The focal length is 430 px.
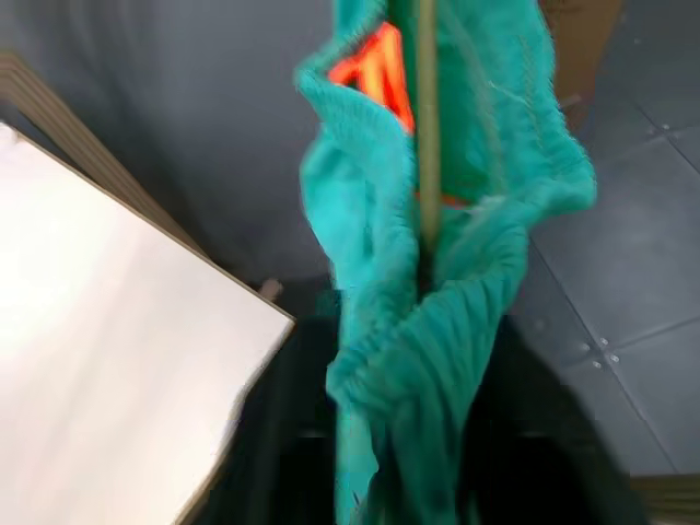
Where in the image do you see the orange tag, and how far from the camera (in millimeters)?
[372,67], 96 millimeters

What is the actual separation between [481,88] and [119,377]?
0.329 m

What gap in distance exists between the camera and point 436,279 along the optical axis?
0.230 ft

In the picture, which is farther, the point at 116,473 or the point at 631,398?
the point at 631,398

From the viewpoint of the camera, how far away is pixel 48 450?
11.87 inches

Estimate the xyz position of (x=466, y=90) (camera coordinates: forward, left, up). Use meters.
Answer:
(0.096, -0.027, 0.038)

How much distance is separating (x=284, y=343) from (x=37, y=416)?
0.342 metres

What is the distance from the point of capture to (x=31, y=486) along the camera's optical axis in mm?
290

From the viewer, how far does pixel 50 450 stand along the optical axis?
0.989ft

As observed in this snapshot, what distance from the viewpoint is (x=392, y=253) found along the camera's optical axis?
71 mm

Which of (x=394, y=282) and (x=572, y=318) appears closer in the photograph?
(x=394, y=282)

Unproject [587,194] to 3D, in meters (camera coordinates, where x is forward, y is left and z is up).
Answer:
(0.077, -0.044, 0.012)

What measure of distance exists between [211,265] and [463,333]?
1.050 feet

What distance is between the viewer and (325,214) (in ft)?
0.366

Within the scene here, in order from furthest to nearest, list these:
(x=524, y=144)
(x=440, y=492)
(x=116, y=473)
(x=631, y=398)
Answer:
1. (x=631, y=398)
2. (x=116, y=473)
3. (x=524, y=144)
4. (x=440, y=492)

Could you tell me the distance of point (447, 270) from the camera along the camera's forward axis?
70 millimetres

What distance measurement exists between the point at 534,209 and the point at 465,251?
1.4 cm

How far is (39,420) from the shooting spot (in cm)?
31.2
